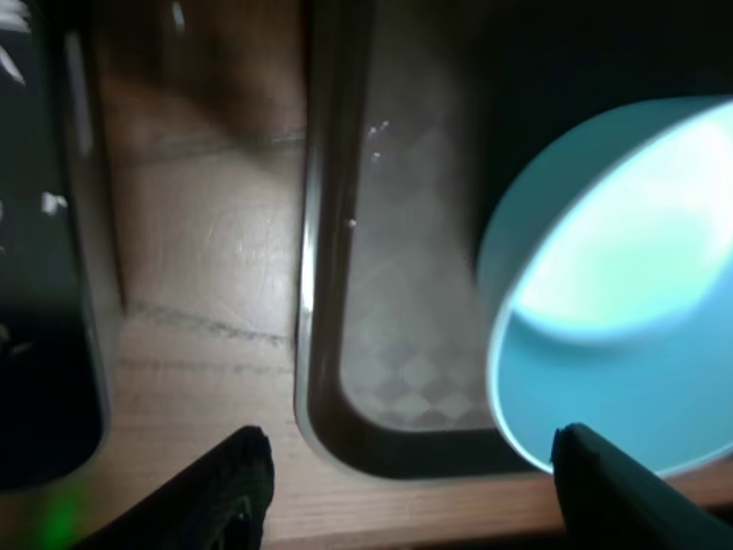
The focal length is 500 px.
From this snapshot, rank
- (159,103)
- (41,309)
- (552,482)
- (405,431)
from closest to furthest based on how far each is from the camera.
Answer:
(159,103) → (41,309) → (405,431) → (552,482)

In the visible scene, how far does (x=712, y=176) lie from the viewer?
14.8 centimetres

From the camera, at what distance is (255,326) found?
0.16m

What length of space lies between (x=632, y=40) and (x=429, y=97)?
0.193 ft

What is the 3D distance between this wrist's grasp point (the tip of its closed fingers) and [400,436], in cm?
10.3

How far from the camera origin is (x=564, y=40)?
128 millimetres

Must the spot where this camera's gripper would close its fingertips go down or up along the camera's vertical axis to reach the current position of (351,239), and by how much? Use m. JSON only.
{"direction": "up", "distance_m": 0.045}

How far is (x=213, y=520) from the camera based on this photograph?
0.07 meters

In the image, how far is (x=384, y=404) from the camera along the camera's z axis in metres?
0.18

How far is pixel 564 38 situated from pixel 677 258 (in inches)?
3.52

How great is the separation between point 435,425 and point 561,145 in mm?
117

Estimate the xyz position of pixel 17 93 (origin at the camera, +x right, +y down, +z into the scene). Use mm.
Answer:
(-80, -42, 121)

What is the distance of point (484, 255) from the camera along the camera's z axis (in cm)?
14.4

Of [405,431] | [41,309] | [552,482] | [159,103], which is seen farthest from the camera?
[552,482]

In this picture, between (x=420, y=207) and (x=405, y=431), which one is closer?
(x=420, y=207)

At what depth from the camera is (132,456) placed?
184mm

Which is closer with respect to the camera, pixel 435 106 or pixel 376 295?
pixel 435 106

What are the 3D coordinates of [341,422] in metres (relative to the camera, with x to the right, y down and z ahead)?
(-0.009, 0.054, 0.182)

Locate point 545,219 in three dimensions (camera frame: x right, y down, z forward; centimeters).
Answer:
(3.9, -1.2, 10.5)

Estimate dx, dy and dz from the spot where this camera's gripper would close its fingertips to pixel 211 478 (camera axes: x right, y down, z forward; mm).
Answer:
(-29, -5, -22)

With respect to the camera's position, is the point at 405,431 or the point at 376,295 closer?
the point at 376,295

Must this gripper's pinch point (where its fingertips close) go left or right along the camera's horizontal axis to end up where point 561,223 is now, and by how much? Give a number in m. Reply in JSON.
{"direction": "right", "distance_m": 0.033}

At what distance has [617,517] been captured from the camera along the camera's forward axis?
6.6 centimetres

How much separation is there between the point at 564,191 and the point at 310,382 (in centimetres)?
10.0

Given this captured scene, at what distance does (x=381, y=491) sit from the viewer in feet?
0.71

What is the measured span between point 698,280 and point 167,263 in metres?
0.18

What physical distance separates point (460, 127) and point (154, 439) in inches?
5.86
